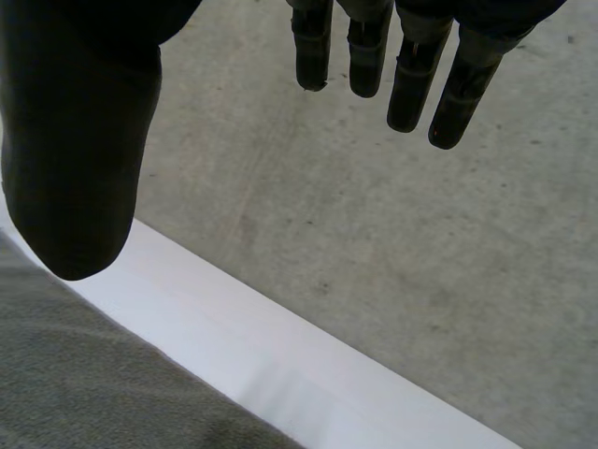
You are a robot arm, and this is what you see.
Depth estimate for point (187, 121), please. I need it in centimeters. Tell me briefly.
Point (187, 121) lies at roughly 72.8 centimeters from the camera.
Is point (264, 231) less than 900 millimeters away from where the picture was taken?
yes
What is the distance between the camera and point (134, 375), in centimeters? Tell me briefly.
Point (134, 375) appears at a camera distance of 40.2 centimeters.
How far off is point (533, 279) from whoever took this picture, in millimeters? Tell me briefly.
From the viewpoint of this photo, point (533, 279) is 578 millimeters away.
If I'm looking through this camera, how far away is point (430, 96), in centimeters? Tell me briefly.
Point (430, 96) has a depth from the camera of 59.5 centimeters.
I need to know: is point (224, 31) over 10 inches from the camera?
yes
